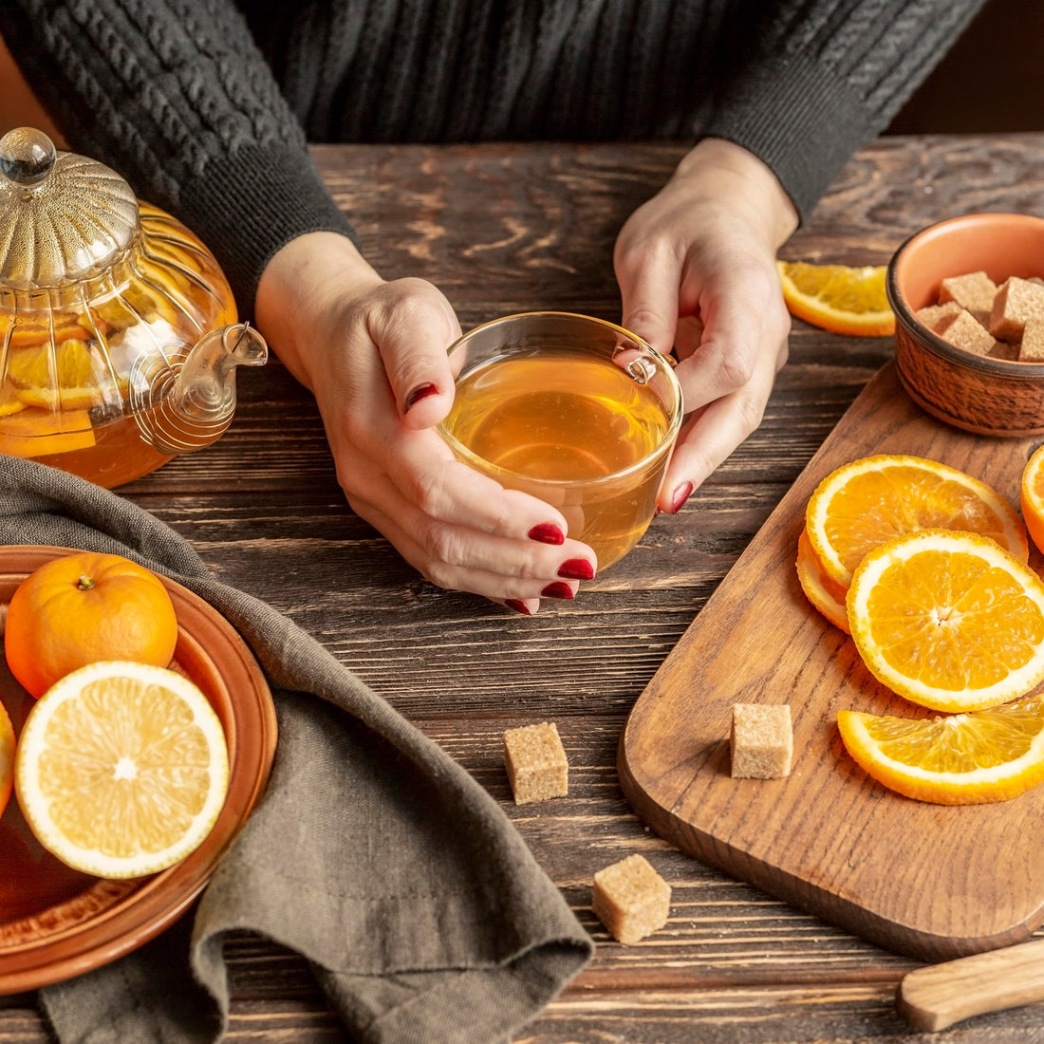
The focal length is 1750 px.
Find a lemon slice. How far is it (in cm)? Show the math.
Location: (121, 769)
Opposite edges: (71, 865), (171, 670)
Apparent size = √((171 − 71)² + (865 − 670)²) = 219 px
Actual size ≈ 6.8 cm
Distance = focal length × actual size / apparent size = 1750 × 6.8 / 219 = 54.3 cm
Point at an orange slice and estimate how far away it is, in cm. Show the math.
Location: (901, 509)
Opposite edges: (805, 514), (1010, 504)
Apparent size = √((1010 − 805)² + (514 − 504)²) = 205 px
Actual size ≈ 7.8 cm
Distance = focal length × actual size / apparent size = 1750 × 7.8 / 205 = 66.6 cm
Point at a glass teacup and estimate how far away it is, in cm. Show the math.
Location: (567, 419)
Opposite edges: (469, 331), (655, 502)
Apparent size = √((655 − 469)² + (502 − 331)²) = 253 px
Actual size ≈ 9.2 cm
Distance = focal length × actual size / apparent size = 1750 × 9.2 / 253 = 63.6 cm
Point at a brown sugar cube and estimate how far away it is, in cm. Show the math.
Location: (630, 899)
Opposite edges: (623, 859), (638, 941)
Apparent size = √((638 − 623)² + (941 − 859)²) = 83 px
Actual size ≈ 2.6 cm
Distance = focal length × actual size / apparent size = 1750 × 2.6 / 83 = 54.8 cm
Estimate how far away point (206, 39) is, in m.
0.751
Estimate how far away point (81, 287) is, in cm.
62.6
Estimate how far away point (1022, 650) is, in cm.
60.9
